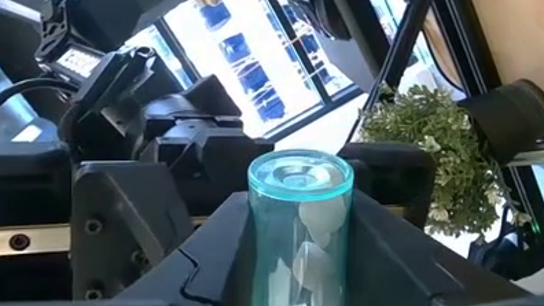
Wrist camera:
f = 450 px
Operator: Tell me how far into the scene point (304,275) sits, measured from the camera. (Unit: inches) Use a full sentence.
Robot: Point (304,275) is at a depth of 3.7 in.
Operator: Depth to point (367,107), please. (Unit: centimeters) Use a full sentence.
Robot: The estimated depth of point (367,107) from the camera is 54.2 cm.
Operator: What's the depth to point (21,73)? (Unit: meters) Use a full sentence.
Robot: Measured from the camera, point (21,73) is 3.125 m away.
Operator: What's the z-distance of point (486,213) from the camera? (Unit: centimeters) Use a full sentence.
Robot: The camera sees point (486,213) at a depth of 45.8 cm.
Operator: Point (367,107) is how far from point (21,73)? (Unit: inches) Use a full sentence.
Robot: The vector from point (21,73) to point (367,107) has a length of 128.6 in.
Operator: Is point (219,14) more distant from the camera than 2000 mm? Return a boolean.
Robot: True
